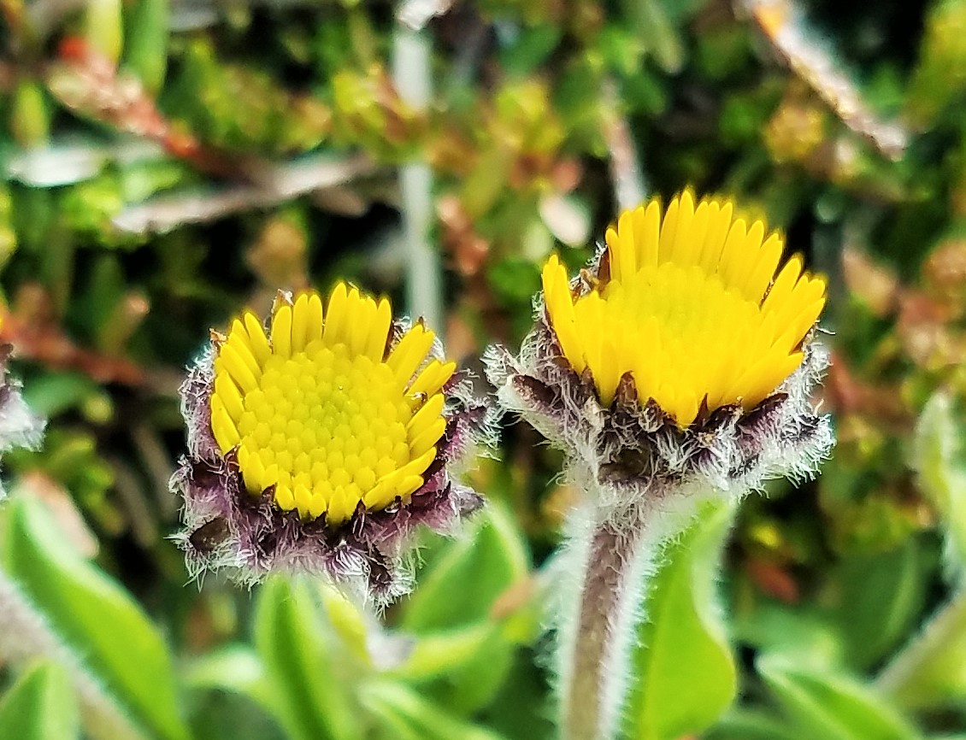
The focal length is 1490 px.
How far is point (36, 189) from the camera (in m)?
0.08
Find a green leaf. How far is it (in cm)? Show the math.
Position in the image: (469, 607)
Edge pixels: (454, 708), (491, 503)
Span in pixels = sqrt((491 - 454)**2 + (708 - 503)**2) = 208 px
True span ~ 1.2 cm
Distance from the camera = focal length * true span / span in pixels = 1490 * 1.2 / 208 = 8.6 cm
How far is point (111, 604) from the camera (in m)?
0.08
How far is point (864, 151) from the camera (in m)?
0.09
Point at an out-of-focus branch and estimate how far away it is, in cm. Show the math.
Position in the image: (418, 184)
Edge pixels: (407, 27), (436, 328)
Span in pixels = sqrt((436 - 407)**2 + (328 - 27)**2) = 302 px
True span ~ 1.8 cm
Distance from the camera = focal length * true span / span in pixels = 1490 * 1.8 / 302 = 8.9 cm
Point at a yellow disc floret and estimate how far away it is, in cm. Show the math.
Position in the image: (688, 309)
Edge pixels: (549, 311), (823, 305)
Span in pixels = sqrt((823 - 549)**2 + (311 - 305)**2) = 274 px
True span ~ 1.1 cm
Distance from the camera = focal length * true span / span in pixels = 1490 * 1.1 / 274 = 6.0 cm
